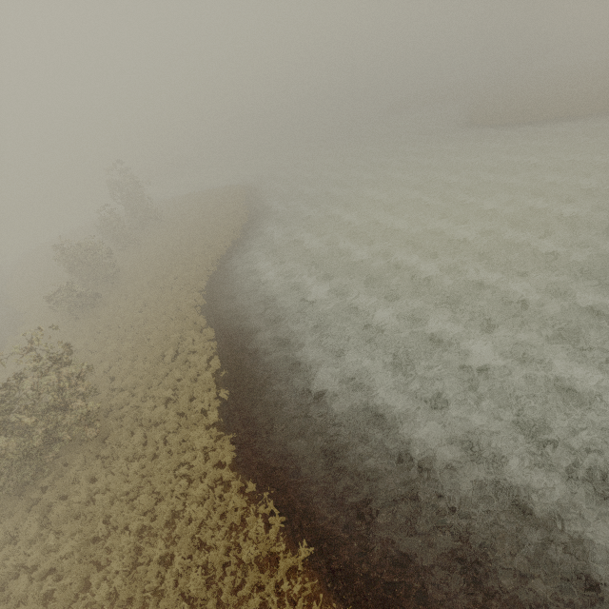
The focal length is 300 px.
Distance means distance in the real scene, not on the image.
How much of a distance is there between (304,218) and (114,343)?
2012 cm

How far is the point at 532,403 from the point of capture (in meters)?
11.6

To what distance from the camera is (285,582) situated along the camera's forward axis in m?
8.65

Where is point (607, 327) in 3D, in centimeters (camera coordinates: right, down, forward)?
(1338, 103, 1345)

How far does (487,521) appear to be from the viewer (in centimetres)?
908

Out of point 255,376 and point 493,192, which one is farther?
point 493,192

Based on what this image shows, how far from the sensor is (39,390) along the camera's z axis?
464 inches

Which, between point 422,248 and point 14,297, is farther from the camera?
point 14,297

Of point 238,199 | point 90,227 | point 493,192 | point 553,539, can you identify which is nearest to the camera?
point 553,539

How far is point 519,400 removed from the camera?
11781mm

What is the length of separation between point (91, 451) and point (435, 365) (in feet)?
52.6

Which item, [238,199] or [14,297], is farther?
[238,199]

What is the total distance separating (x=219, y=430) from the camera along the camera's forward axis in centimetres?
1352

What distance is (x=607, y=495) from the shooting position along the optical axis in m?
8.98

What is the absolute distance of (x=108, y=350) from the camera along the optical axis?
766 inches

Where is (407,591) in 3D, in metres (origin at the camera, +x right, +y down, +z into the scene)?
(2.81, 7.80, 8.27)

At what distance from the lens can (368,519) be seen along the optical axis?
384 inches

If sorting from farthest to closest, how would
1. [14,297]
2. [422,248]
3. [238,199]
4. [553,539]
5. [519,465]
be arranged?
[238,199], [14,297], [422,248], [519,465], [553,539]
